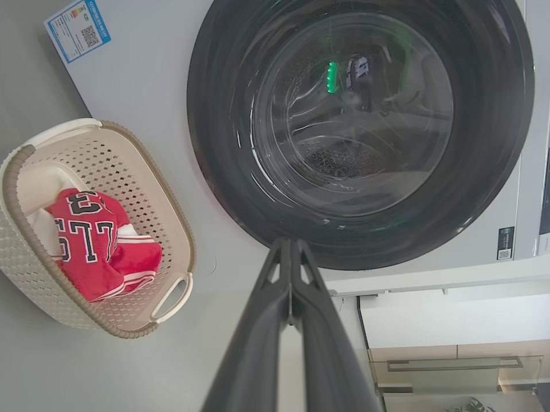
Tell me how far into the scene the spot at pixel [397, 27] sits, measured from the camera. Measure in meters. 0.379 m.
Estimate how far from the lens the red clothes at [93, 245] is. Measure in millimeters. 373 mm.
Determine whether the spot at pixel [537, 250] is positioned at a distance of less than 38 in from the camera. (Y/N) Y.
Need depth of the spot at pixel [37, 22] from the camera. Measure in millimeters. 449 mm.
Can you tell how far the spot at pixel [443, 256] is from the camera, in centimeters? 49.3 cm.
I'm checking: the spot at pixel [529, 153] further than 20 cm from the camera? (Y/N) Y.
